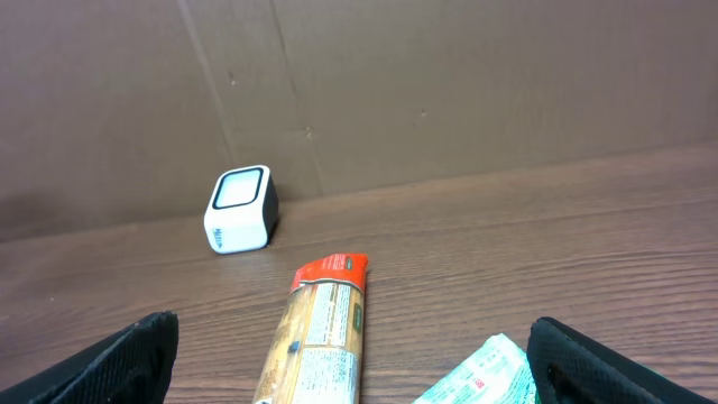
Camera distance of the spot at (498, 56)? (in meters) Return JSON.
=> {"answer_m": 0.523}
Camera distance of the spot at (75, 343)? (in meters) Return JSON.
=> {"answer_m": 0.417}
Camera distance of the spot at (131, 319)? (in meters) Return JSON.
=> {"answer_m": 0.439}
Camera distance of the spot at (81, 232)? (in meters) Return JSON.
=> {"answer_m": 0.749}
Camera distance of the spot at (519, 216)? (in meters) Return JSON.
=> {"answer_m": 0.465}
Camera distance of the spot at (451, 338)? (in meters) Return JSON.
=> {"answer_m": 0.314}
